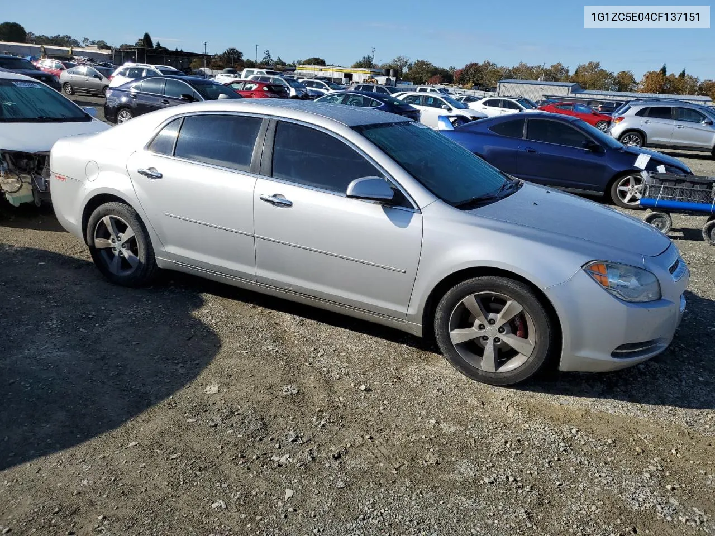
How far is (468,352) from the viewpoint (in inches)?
148

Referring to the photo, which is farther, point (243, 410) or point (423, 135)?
point (423, 135)

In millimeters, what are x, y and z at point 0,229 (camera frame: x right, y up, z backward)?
(-4000, 429, -6484)

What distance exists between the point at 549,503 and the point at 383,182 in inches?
81.7

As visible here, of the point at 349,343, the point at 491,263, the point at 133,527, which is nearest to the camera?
the point at 133,527

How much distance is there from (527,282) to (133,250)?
3.23 m

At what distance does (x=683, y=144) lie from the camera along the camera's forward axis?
18406 millimetres

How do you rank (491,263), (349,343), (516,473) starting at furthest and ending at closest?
1. (349,343)
2. (491,263)
3. (516,473)

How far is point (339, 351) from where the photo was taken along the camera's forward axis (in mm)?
4109

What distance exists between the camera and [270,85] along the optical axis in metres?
22.0

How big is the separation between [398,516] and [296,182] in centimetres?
235

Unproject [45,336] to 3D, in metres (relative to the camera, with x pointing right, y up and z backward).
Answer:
(-2.21, -0.49, -4.10)

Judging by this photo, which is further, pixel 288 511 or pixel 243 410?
pixel 243 410

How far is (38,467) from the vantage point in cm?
282

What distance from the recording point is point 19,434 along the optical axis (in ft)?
10.0

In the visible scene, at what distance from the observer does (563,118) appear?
9711 mm

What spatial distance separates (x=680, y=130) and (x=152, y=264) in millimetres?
18529

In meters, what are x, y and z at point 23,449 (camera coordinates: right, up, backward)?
(-1.70, -0.93, -2.94)

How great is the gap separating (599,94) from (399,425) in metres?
57.6

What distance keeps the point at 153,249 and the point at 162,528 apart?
2695 millimetres

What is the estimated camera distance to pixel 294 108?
4371mm

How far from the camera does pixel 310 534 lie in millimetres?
2486
